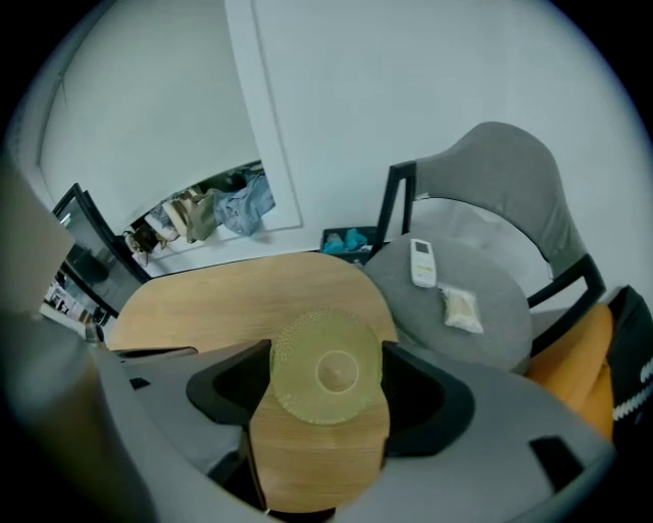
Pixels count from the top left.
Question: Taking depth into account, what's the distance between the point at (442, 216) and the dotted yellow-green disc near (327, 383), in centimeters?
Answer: 104.2 centimeters

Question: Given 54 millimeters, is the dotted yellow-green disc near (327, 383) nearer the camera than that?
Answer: No

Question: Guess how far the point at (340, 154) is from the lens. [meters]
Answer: Maybe 0.565 meters.

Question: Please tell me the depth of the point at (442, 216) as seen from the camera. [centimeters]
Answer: That's 77.4 centimeters.

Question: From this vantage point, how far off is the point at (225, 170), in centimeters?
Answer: About 71.1 centimeters from the camera.

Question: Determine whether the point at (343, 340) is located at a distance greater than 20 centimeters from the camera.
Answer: No

